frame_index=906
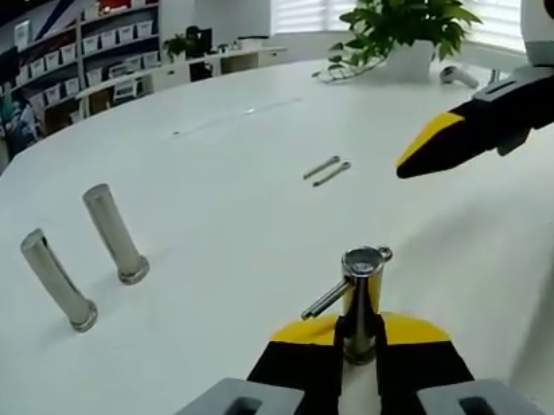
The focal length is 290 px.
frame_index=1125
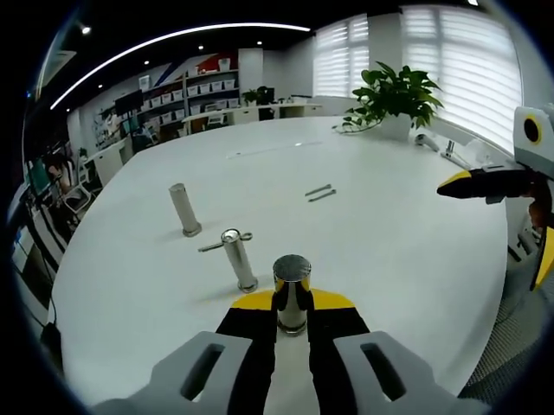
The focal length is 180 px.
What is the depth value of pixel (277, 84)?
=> 445.6 centimeters
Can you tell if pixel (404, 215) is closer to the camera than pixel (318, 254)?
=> no
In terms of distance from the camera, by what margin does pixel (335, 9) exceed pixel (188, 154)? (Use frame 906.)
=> 232.8 centimeters
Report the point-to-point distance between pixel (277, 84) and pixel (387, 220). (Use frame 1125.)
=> 567.6 centimeters
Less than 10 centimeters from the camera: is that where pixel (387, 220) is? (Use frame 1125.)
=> no
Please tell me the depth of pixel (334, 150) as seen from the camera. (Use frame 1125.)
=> 47.6 centimeters
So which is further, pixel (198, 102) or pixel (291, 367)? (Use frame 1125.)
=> pixel (198, 102)
